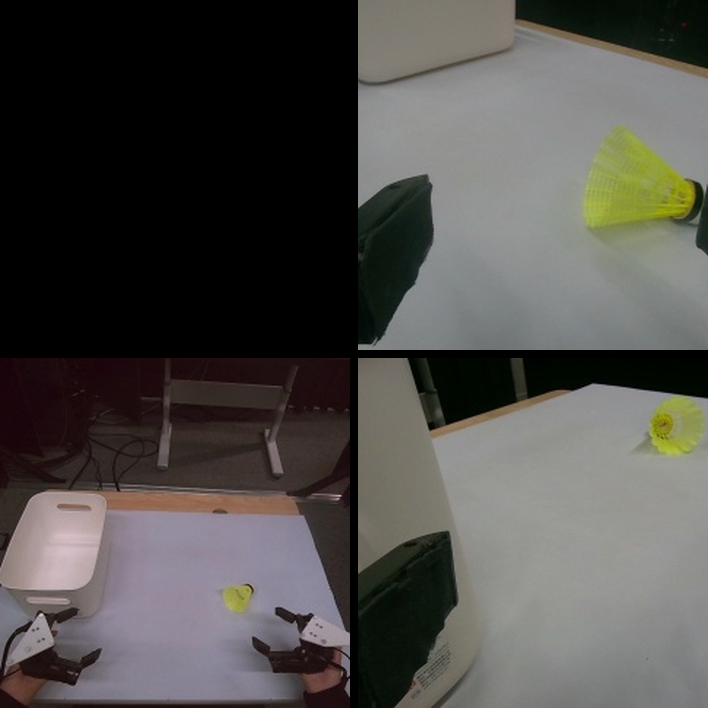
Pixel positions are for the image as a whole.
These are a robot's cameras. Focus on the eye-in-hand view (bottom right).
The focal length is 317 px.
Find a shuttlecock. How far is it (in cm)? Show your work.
Location: (675, 425)
Edge pixels: (676, 396), (676, 454)
Size in pixels = 454 - 396 = 58 px
Actual size ≈ 6.7 cm
Distance from the camera = focal length × actual size / size in pixels = 317 × 6.7 / 58 = 36.6 cm
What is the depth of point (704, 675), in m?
0.16
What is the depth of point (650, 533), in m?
0.25
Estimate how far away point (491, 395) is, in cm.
152.8
